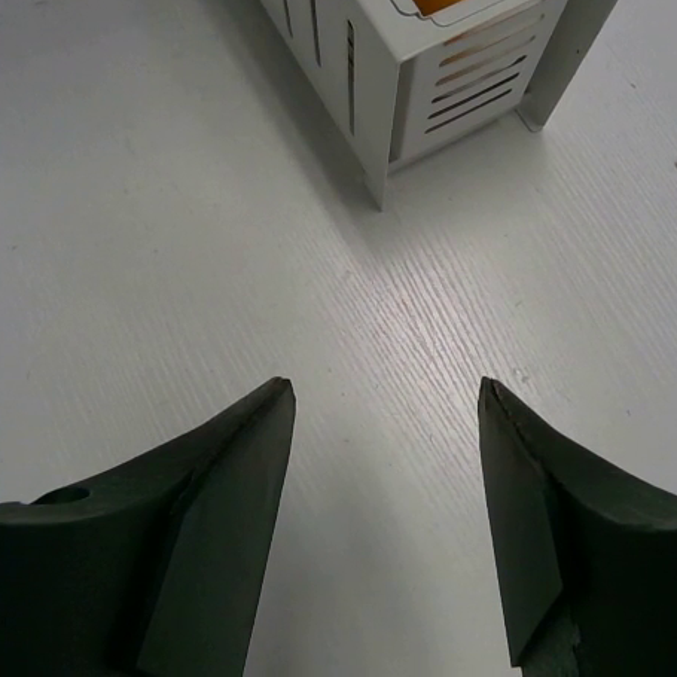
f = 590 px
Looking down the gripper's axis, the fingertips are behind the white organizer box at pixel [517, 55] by 6.8 inches.
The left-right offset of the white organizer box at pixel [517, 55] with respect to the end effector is 2.1 inches right.
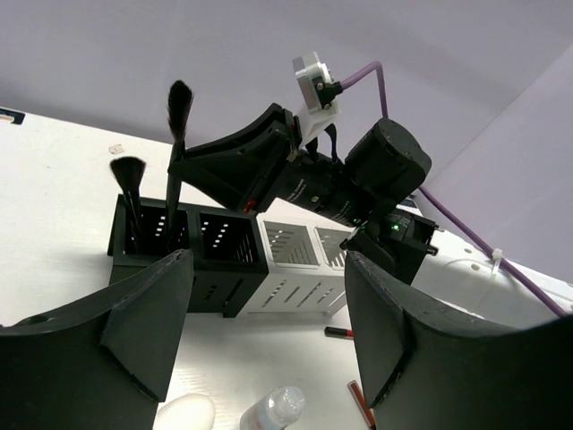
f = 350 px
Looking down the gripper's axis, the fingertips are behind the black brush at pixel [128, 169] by 8.7 inches.
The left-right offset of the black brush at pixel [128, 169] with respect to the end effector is 6.8 inches left.
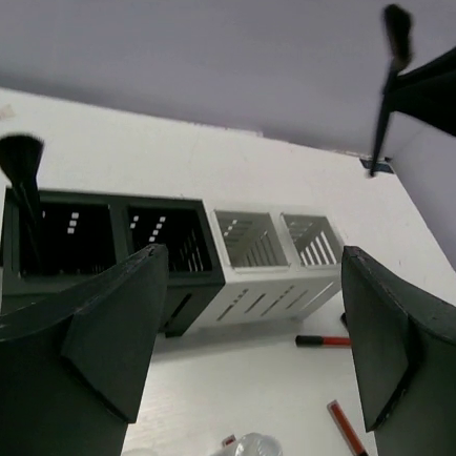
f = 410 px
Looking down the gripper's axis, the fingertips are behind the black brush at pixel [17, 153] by 6.2 inches.
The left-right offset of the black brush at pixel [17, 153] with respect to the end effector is 7.8 inches left.
